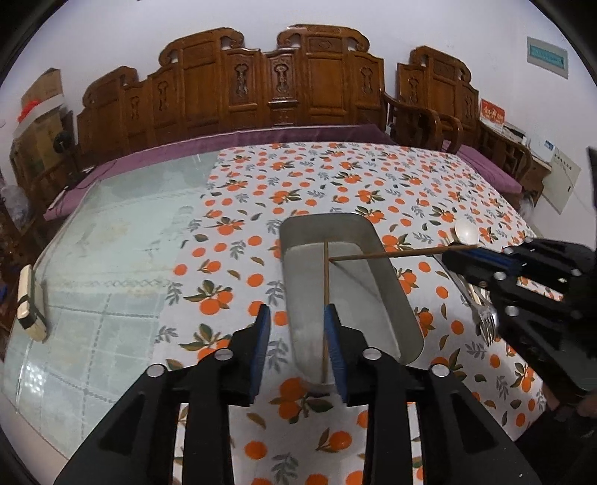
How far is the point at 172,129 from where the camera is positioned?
1.060 meters

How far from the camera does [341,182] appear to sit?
18.35 inches

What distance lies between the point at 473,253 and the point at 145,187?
67.5cm

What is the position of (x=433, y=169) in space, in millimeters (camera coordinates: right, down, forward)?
(392, -245, 549)

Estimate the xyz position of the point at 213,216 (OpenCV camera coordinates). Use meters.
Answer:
(-0.152, -0.067, 0.391)

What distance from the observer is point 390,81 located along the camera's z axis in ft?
3.382

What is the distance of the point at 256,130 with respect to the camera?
3.519 ft

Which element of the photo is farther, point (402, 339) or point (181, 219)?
point (181, 219)

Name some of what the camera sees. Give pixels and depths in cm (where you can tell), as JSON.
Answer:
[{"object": "metal fork", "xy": [484, 317], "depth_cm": 23.6}, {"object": "thin brown wooden chopstick", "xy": [325, 299]}, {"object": "bench", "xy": [165, 140], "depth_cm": 108.8}, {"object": "rectangular grey metal tray", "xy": [396, 295], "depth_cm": 23.7}]

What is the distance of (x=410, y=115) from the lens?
32.26 inches

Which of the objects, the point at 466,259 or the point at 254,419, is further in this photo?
the point at 254,419

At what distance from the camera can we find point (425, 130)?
75.0 cm

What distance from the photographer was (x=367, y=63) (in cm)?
93.8

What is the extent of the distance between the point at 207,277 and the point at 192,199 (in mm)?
226

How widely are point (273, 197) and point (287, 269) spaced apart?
177 millimetres

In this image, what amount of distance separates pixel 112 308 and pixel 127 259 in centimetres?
10.4

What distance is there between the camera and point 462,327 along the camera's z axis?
23.5 cm

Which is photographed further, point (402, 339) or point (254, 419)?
point (402, 339)
